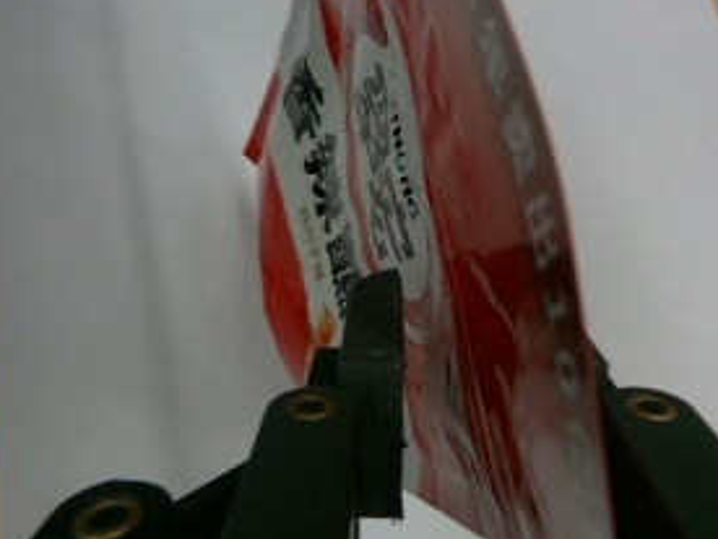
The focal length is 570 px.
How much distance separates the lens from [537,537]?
7.4 cm

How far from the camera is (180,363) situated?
266mm

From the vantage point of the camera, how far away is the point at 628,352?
31.3 centimetres

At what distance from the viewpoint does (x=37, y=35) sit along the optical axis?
305 mm

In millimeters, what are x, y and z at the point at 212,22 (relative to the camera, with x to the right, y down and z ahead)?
(-83, -140, 329)

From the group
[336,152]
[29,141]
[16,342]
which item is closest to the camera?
[336,152]

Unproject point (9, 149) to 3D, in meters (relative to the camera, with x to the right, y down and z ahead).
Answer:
(-0.167, -0.057, 0.283)

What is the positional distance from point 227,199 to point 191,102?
0.059 meters

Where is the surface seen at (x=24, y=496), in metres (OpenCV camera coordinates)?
(-0.136, 0.093, 0.237)

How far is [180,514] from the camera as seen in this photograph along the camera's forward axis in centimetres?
6.4

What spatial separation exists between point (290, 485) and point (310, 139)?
0.428 ft

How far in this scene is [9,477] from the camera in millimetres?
239

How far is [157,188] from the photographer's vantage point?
0.953ft

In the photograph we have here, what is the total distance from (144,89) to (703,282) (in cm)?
34.6

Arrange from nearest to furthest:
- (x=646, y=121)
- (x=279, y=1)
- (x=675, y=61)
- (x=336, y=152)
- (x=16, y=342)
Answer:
(x=336, y=152) < (x=16, y=342) < (x=279, y=1) < (x=646, y=121) < (x=675, y=61)

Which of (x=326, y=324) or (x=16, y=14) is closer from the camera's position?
(x=326, y=324)

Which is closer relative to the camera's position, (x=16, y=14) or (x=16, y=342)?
(x=16, y=342)

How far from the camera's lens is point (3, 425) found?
0.244 metres

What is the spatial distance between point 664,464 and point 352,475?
34 millimetres

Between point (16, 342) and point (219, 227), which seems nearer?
point (16, 342)

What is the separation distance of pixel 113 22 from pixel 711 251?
0.381 metres

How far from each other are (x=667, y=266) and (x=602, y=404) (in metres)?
0.312

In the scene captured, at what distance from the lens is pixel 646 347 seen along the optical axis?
1.038 feet
